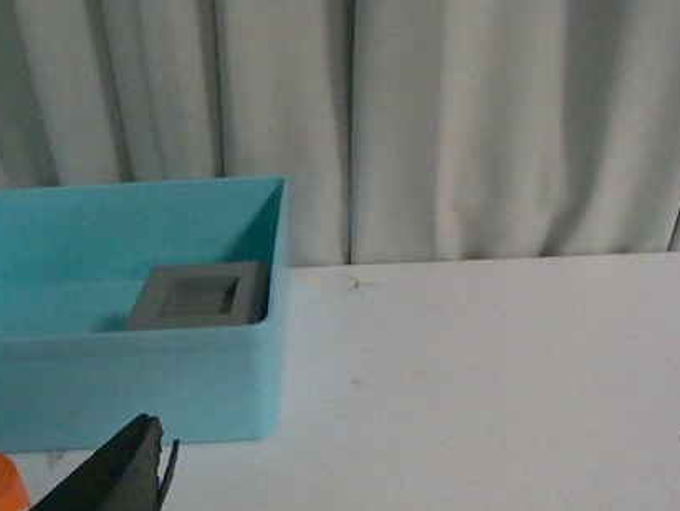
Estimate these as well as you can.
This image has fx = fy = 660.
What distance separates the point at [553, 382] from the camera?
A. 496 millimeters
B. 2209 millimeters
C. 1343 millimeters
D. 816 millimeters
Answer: A
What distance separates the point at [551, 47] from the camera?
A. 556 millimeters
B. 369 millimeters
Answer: A
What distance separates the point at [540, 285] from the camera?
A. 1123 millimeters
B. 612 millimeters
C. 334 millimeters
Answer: B
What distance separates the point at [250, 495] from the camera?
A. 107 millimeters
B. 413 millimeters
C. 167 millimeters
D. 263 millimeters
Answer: B
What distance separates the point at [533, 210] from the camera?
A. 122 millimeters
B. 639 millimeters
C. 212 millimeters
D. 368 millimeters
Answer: B
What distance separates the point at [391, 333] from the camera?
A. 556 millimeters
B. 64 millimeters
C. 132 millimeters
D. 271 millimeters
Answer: A
